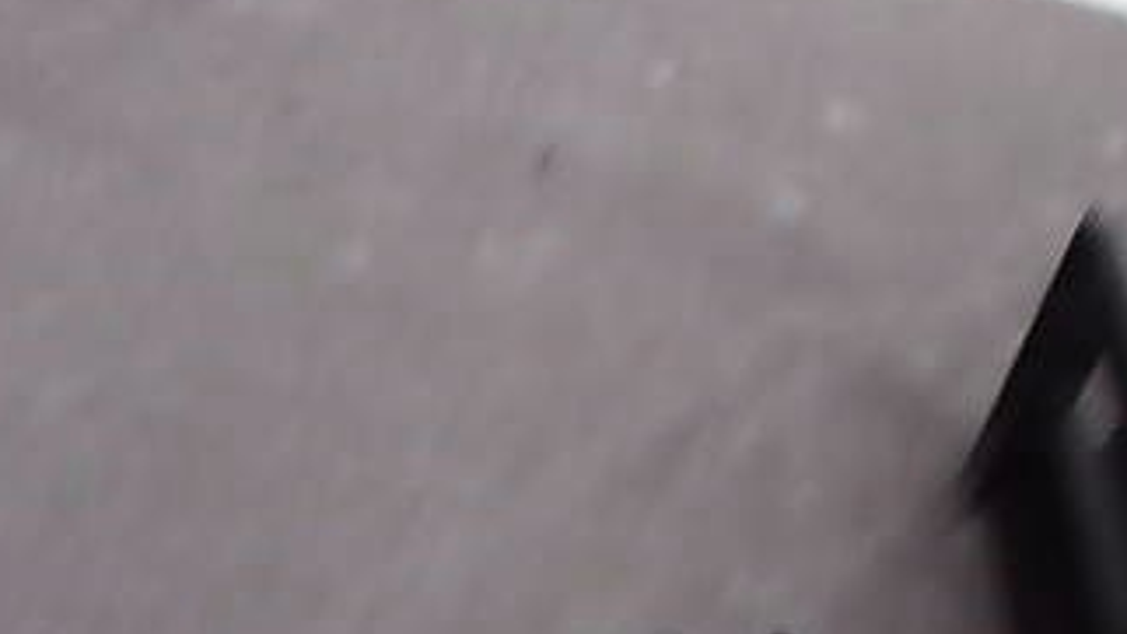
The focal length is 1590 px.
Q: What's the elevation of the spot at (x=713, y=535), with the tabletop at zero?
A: ~0.0 inches
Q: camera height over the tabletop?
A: ~9.2 inches
